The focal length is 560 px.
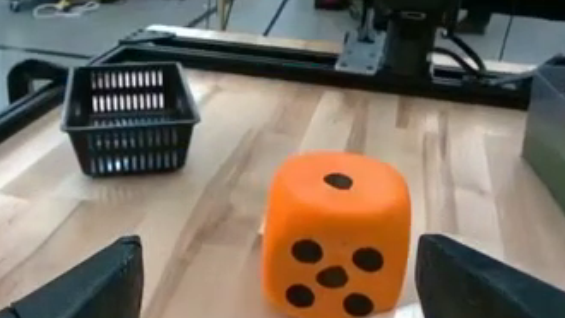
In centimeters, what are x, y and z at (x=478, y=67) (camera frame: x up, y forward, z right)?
(11.4, 71.3, 24.2)

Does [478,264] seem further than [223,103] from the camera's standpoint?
No

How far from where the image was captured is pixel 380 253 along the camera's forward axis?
0.304 meters

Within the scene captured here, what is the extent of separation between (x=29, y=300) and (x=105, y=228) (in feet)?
1.140

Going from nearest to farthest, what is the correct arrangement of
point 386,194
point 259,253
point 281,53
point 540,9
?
point 386,194
point 259,253
point 281,53
point 540,9

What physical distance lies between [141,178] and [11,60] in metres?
3.143

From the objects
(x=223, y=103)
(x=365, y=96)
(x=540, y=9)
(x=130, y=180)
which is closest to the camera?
(x=130, y=180)

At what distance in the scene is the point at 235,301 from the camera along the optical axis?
34.8cm

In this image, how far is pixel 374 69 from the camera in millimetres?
687

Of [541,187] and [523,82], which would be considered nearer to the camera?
[541,187]

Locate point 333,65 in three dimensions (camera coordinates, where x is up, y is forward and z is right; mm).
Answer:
(117, 706, 62)

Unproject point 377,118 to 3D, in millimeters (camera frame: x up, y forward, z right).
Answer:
(44, 613, 101)

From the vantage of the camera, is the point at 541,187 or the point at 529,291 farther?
the point at 541,187

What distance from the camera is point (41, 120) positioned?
21.95 inches

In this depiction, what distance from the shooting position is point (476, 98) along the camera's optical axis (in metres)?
0.662

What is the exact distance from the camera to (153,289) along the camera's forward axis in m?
0.352

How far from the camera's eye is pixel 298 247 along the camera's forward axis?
1.006 ft

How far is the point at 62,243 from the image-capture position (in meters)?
0.386

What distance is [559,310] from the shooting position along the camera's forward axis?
0.251 ft

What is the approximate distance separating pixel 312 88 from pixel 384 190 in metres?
0.378

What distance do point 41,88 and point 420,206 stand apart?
0.412 m

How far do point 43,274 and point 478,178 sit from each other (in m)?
0.369

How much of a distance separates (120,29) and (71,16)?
519 mm
